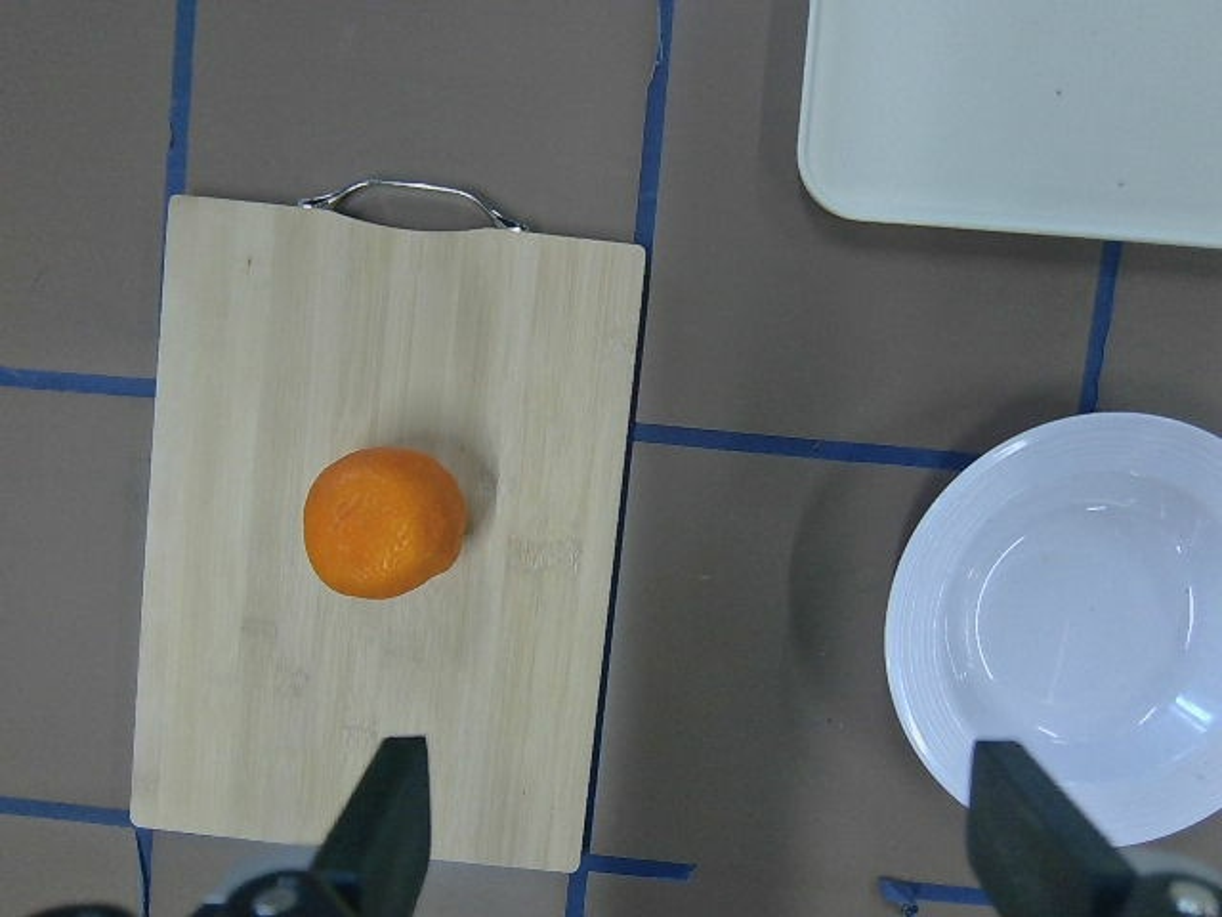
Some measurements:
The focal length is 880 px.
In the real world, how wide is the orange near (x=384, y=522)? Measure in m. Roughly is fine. 0.08 m
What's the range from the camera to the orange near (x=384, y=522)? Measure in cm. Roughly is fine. 41 cm
